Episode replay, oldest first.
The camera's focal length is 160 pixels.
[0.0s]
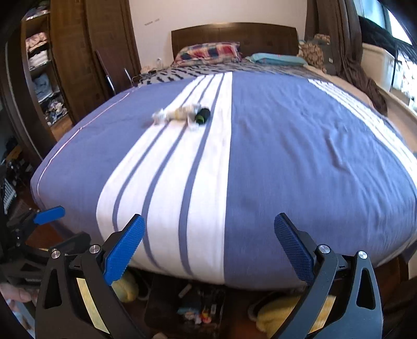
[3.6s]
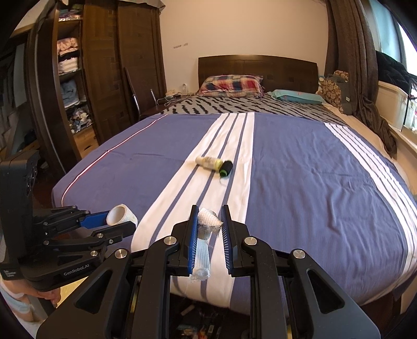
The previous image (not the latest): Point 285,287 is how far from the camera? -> 14.9 cm
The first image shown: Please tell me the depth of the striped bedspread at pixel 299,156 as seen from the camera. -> 21.3 cm
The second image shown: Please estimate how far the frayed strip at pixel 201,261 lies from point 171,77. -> 235.8 cm
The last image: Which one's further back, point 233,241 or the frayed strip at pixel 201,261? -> The frayed strip at pixel 201,261
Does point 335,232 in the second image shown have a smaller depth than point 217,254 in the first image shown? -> Nope
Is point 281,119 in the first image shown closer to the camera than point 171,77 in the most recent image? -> Yep
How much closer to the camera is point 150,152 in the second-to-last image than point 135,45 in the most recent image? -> 101.5 cm
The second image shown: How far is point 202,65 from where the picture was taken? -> 169.0 cm
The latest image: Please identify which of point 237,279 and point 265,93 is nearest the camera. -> Point 237,279
